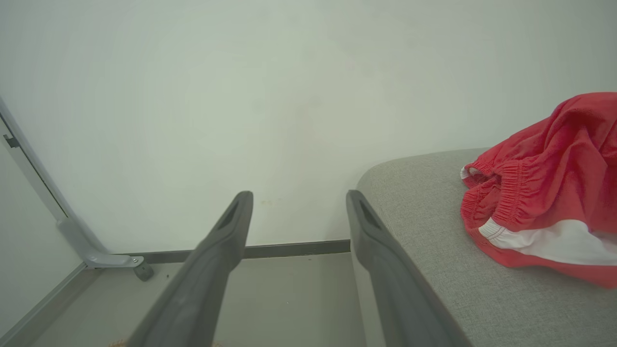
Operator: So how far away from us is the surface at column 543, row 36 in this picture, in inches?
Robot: The depth is 16.3 in.
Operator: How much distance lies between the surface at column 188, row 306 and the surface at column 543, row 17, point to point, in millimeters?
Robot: Somewhere around 675 mm.
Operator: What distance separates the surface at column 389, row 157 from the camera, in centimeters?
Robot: The depth is 56.6 cm.
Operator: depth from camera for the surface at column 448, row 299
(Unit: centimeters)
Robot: Close to 22.8 cm.
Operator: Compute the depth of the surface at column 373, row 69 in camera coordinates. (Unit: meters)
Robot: I'd say 0.472 m.
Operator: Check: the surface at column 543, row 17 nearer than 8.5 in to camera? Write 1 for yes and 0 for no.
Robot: 0
